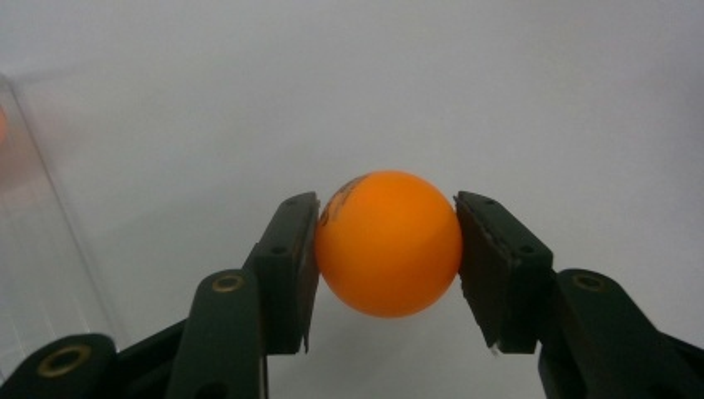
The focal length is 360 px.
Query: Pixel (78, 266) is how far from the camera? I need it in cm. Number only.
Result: 14.9
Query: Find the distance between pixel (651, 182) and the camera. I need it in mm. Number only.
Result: 234
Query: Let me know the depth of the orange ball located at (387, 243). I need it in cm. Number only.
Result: 8.0
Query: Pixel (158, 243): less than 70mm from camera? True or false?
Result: false
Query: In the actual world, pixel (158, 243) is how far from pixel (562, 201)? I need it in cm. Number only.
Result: 21.8
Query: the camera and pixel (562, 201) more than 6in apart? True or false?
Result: true
